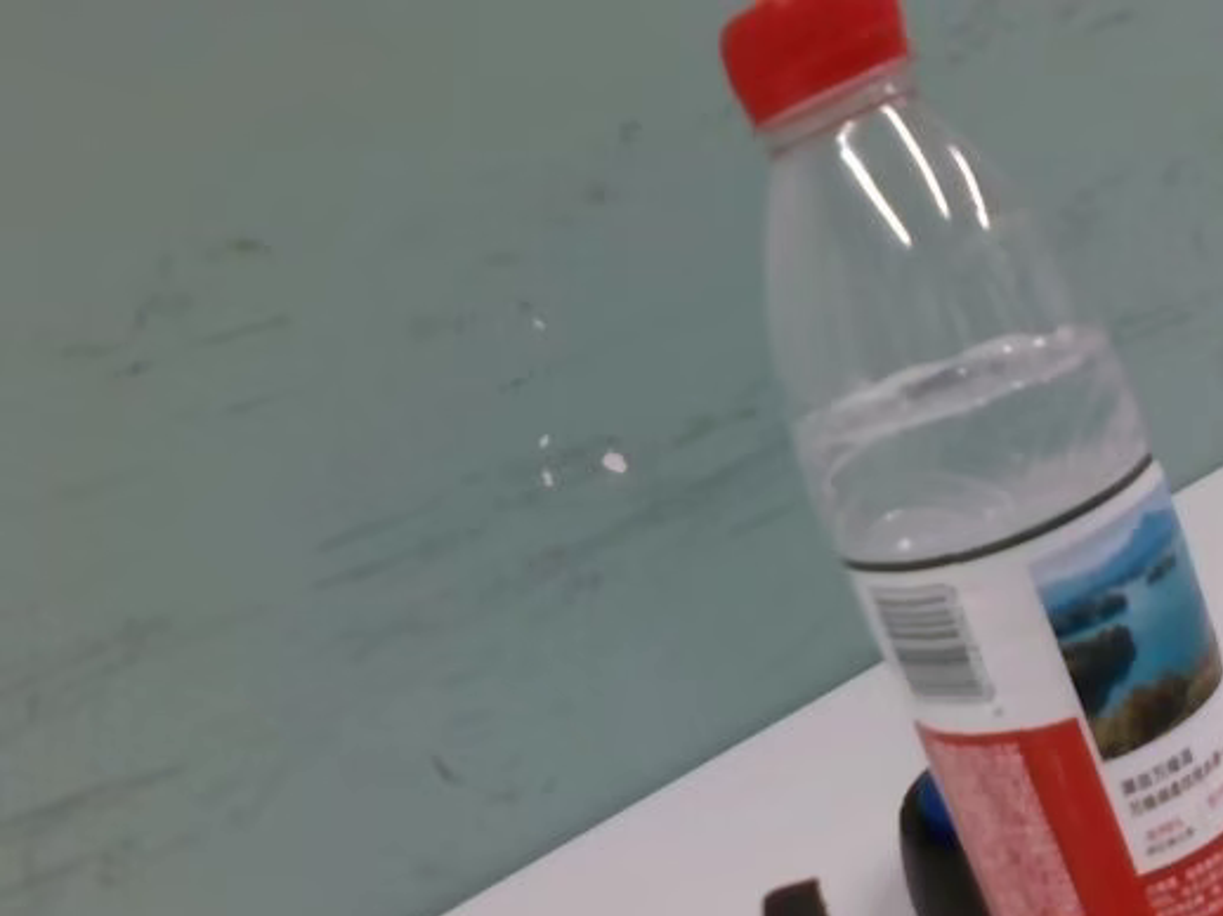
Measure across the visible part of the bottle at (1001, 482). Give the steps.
Actual span ≈ 6.1 cm
Edge pixels: (836, 546), (1140, 429)
Apparent span = sqrt((1140 - 836)^2 + (546 - 429)^2) = 326 px
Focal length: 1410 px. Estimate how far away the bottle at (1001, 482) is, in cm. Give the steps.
Depth = focal length * actual span / apparent span = 1410 * 6.1 / 326 = 26.4 cm
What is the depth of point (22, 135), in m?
0.444
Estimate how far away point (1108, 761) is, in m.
0.267
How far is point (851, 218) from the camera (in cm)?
25.4
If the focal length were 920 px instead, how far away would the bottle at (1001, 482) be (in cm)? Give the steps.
Depth = focal length * actual span / apparent span = 920 * 6.1 / 326 = 17.2 cm
